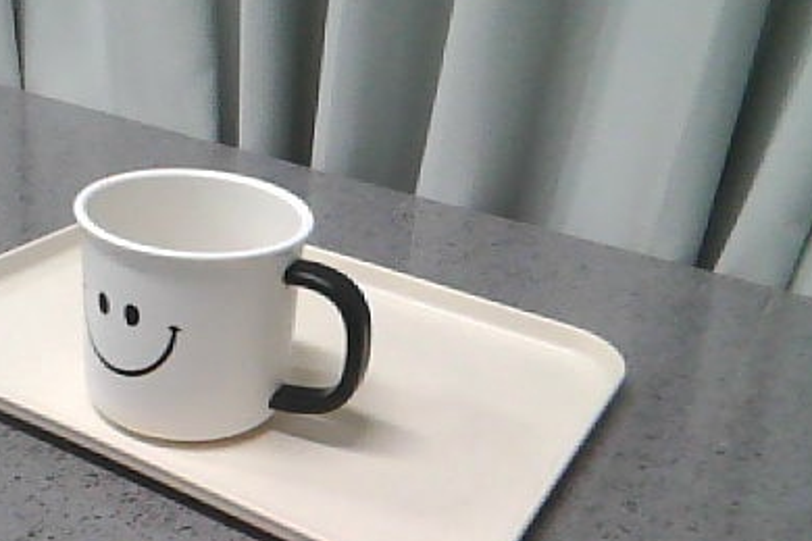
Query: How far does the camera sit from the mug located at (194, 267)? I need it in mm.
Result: Estimated at 365 mm.
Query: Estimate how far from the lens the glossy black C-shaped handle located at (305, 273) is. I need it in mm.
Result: The depth is 387 mm.
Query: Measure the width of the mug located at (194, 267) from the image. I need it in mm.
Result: It measures about 106 mm.
